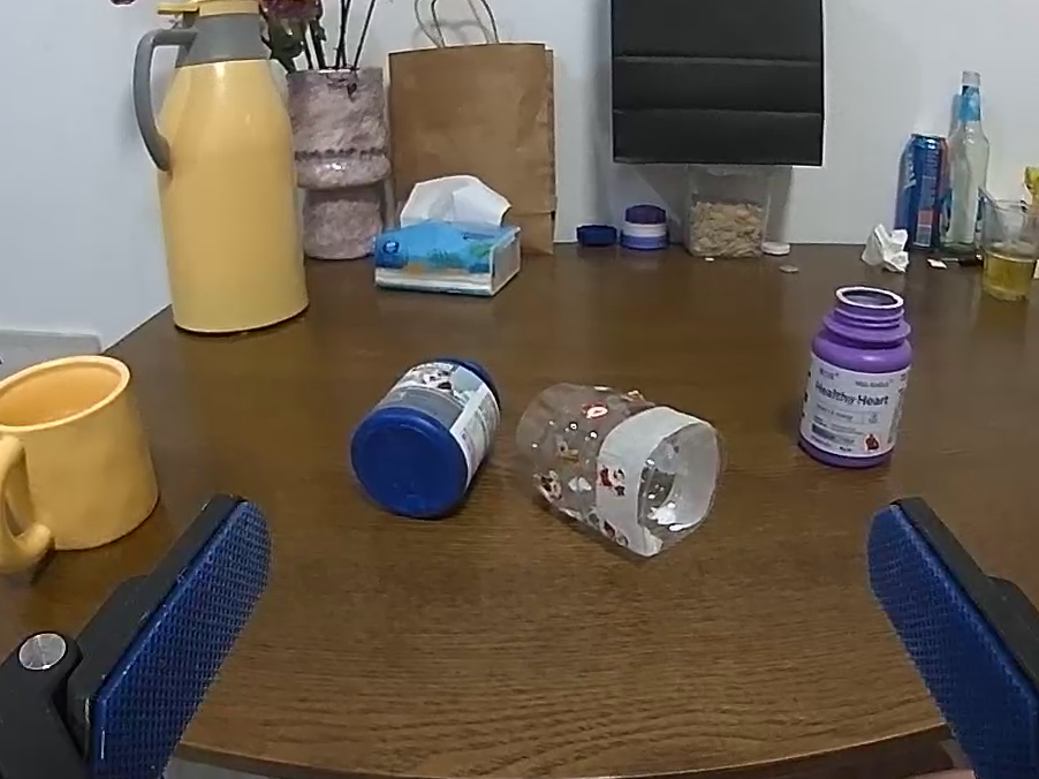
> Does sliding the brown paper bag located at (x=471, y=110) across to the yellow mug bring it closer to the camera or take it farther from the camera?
closer
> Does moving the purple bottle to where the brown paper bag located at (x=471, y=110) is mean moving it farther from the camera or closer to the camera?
farther
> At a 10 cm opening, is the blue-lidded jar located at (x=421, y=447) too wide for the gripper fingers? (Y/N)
N.
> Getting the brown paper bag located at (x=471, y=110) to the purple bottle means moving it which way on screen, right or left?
right
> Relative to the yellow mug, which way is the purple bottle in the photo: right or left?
right
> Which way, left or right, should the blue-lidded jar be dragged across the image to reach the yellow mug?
left
